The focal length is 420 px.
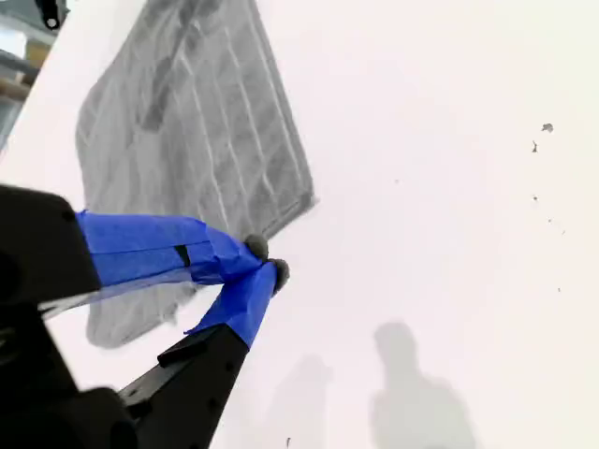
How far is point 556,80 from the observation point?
6.60 inches

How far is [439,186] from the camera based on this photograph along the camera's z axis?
0.20m

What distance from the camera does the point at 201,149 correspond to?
315 mm

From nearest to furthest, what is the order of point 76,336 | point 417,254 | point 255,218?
1. point 417,254
2. point 255,218
3. point 76,336

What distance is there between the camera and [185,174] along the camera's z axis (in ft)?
1.07

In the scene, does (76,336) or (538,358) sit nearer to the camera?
(538,358)

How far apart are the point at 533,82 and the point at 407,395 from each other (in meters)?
0.15

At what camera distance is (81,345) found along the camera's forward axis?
1.358ft

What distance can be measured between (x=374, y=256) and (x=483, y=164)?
6.7 cm

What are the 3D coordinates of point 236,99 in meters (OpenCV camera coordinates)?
(-0.046, -0.086, 0.293)

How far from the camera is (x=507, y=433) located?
0.555 ft

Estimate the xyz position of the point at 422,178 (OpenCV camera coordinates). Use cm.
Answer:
(5.7, -2.2, 20.1)

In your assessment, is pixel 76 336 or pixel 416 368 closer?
pixel 416 368

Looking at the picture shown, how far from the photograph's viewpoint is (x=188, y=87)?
1.090ft

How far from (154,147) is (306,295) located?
0.20 meters

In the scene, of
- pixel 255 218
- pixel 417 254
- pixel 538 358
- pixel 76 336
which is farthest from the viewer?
pixel 76 336

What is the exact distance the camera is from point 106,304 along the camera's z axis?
38.6cm

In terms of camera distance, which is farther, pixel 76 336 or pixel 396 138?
pixel 76 336

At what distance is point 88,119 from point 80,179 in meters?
0.07

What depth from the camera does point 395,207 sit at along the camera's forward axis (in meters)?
0.21

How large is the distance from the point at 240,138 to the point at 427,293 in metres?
0.16

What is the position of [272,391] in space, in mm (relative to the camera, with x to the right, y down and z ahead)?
(-18, 100, 252)

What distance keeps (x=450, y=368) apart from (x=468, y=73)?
0.13 metres
